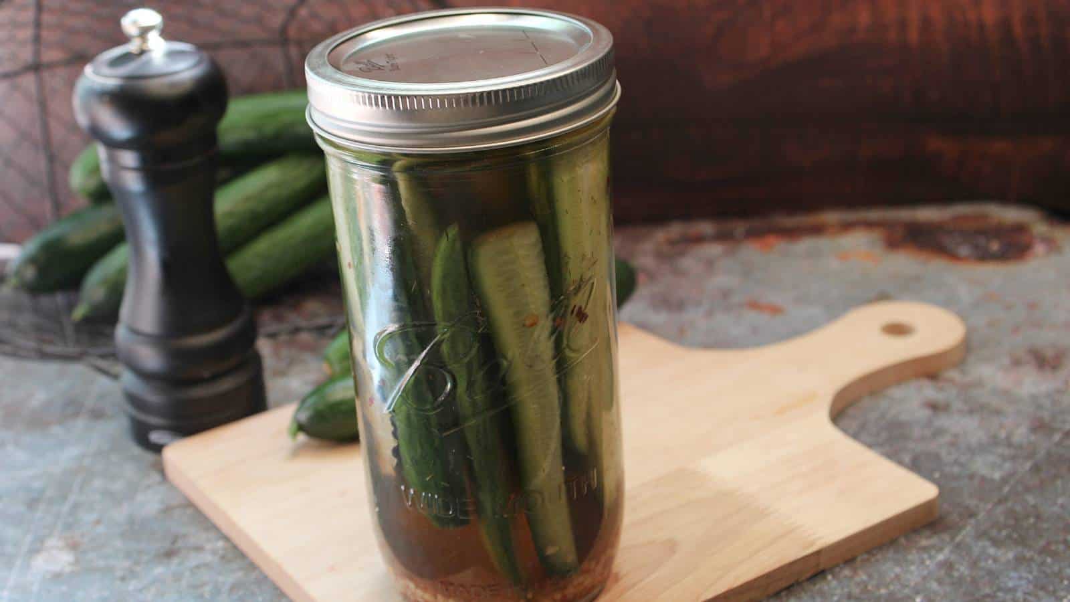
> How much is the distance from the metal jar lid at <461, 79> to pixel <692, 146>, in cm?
44.2 centimetres
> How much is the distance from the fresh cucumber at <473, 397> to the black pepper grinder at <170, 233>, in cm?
20.7 centimetres
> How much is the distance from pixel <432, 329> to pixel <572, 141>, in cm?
7.0 centimetres
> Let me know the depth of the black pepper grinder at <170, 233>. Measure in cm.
71.5 centimetres
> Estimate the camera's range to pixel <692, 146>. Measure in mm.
968 millimetres
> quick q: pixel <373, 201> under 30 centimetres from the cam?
Nope
